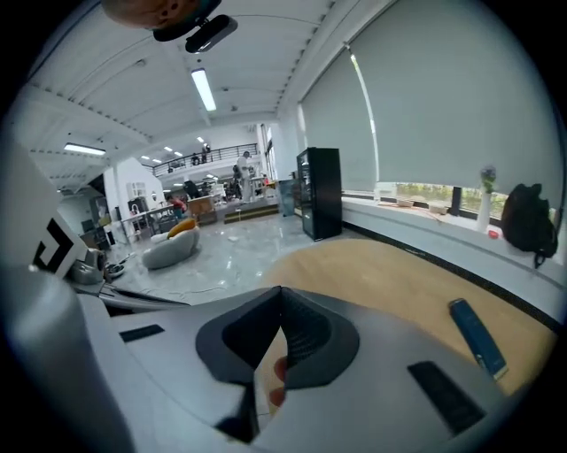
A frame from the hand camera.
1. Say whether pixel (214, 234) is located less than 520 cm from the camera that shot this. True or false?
true
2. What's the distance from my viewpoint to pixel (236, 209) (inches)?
141.9 in
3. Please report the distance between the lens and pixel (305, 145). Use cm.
265.8 cm
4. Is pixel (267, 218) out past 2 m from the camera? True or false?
true
